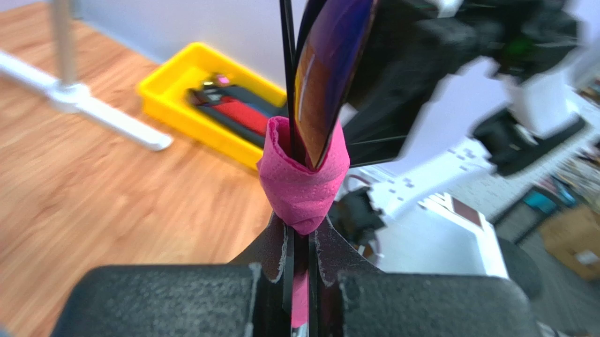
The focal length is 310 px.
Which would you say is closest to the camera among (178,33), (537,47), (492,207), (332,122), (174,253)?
(332,122)

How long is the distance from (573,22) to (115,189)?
1.949ft

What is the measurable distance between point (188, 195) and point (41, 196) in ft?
0.663

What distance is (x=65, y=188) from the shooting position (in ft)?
1.477

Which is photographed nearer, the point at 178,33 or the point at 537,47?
the point at 537,47

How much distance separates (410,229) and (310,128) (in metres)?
0.760

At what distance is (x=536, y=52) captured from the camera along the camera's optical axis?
24.4 cm

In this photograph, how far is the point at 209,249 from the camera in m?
0.499

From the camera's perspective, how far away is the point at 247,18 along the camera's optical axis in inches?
27.02

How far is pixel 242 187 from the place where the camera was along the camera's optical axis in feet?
1.988

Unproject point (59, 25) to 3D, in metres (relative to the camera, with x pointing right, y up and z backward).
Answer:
(-0.350, 0.210, -0.432)

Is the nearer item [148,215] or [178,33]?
[148,215]

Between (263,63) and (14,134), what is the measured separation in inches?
19.53

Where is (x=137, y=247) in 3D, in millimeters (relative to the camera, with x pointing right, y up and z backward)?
(-248, -113, -449)

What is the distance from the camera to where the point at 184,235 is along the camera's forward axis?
49.3cm

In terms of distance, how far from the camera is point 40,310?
1.170ft

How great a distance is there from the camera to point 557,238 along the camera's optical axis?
2.765 metres

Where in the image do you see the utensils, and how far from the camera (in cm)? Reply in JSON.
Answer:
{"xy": [327, 70], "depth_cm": 6.8}
